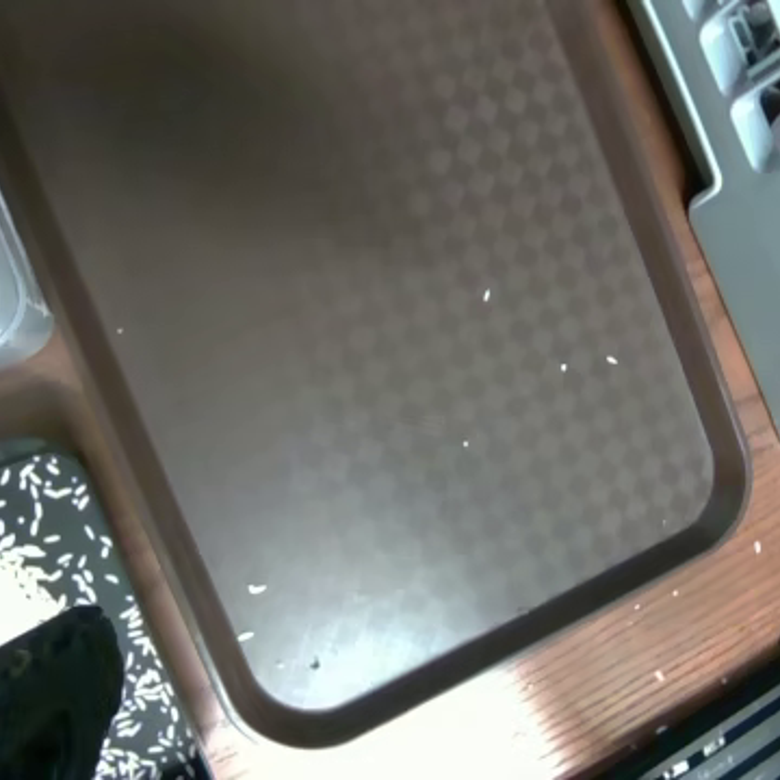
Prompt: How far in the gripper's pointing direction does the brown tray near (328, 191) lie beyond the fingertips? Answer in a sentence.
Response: The fingertips would draw even with the brown tray near (328, 191) after a forward move of 0.284m.

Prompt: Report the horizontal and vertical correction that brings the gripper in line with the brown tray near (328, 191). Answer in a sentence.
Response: In the wrist camera view, aligning the jaws with the brown tray near (328, 191) takes a move of 0.059m left and 0.008m up.

